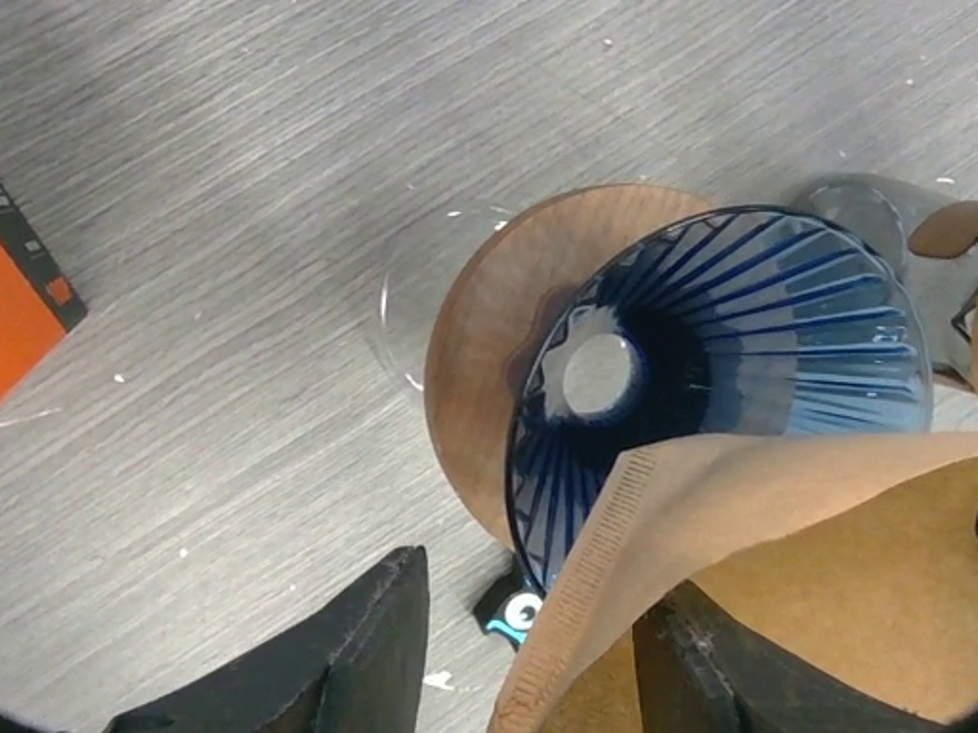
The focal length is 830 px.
the brown paper coffee filter near (x=807, y=573) sideways distance from gripper: right 2.0 inches
